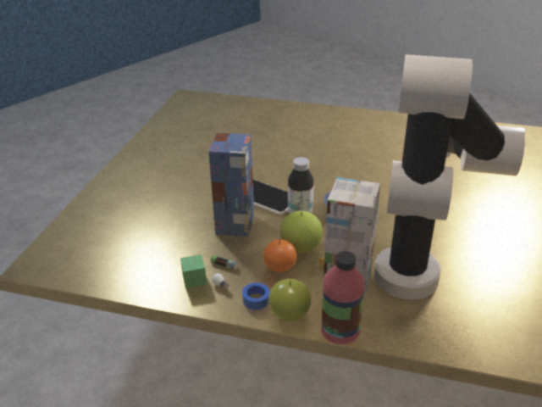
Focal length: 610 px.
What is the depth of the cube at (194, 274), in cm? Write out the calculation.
Physical size ≈ 5.2 cm
Edge pixels: (191, 256), (196, 285)
Size in the image = sqrt((196 - 191)^2 + (285 - 256)^2) = 29 px
Depth = focal length * physical size / size in the image = 610 * 5.2 / 29 = 109.4 cm
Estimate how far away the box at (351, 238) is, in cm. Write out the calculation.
Physical size ≈ 7.8 cm
Edge pixels: (326, 236), (374, 241)
Size in the image = sqrt((374 - 326)^2 + (241 - 236)^2) = 48 px
Depth = focal length * physical size / size in the image = 610 * 7.8 / 48 = 99.1 cm
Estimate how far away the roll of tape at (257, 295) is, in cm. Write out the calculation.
Physical size ≈ 4.5 cm
Edge pixels: (242, 295), (268, 295)
Size in the image = 268 - 242 = 26 px
Depth = focal length * physical size / size in the image = 610 * 4.5 / 26 = 105.6 cm
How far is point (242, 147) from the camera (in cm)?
110.9
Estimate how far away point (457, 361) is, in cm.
93.4
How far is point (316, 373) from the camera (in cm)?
170.6
